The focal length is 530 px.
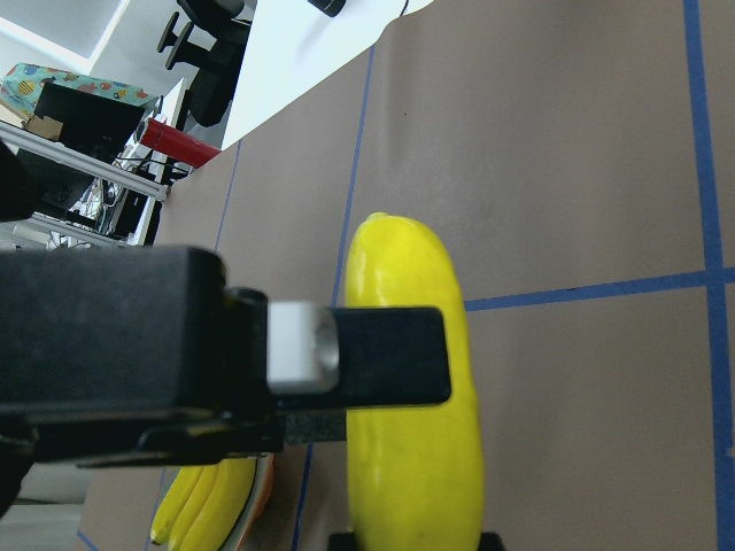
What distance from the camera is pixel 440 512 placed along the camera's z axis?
126mm

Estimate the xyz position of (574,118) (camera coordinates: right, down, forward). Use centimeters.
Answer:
(17.2, -12.9, 44.0)

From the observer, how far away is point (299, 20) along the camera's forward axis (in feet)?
4.197

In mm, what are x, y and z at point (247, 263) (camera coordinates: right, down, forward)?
(-195, -16, 856)

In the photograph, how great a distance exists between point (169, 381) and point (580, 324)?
1.159 ft

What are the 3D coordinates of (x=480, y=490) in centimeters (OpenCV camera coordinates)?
(2.8, 5.4, 13.2)

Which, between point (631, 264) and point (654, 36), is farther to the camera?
point (654, 36)

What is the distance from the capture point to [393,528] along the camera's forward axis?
0.124 metres

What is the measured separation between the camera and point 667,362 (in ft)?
1.091

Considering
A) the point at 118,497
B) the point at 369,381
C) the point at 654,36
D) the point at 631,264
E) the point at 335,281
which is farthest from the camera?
the point at 118,497

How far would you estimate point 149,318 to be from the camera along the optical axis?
8.9 cm

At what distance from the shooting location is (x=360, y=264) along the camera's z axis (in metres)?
0.156

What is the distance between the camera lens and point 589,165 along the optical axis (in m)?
0.417

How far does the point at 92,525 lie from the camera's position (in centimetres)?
106.6

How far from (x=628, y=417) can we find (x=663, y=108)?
0.221 meters

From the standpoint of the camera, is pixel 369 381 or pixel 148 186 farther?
pixel 148 186

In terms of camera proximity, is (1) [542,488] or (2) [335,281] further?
(2) [335,281]

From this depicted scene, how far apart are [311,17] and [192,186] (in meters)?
0.476

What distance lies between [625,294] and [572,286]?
0.041 metres

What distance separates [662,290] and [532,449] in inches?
5.65

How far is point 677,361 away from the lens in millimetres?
329

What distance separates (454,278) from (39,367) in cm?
10.7

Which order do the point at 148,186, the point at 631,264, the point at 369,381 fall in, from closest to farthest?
the point at 369,381 → the point at 631,264 → the point at 148,186
